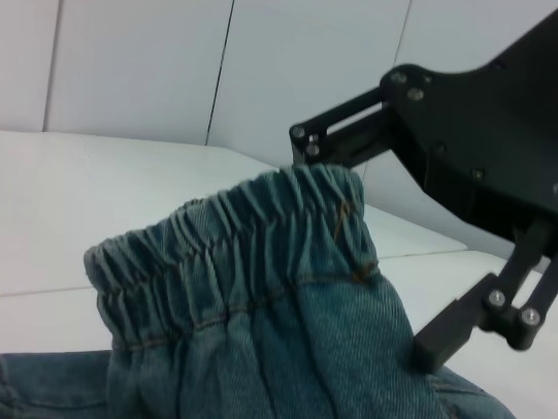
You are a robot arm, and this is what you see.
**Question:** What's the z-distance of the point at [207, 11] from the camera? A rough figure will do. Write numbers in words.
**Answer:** one thousand one hundred ninety millimetres

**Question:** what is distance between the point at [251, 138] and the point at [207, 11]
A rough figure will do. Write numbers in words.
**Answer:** two hundred fifty-four millimetres

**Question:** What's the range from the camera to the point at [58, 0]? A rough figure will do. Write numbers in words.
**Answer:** nine hundred eighty-three millimetres

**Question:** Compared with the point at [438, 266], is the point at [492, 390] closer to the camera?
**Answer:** yes

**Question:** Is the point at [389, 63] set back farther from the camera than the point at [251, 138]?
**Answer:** no

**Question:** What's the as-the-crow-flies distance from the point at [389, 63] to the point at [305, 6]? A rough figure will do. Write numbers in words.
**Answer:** two hundred six millimetres

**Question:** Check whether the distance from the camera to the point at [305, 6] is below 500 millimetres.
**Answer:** no

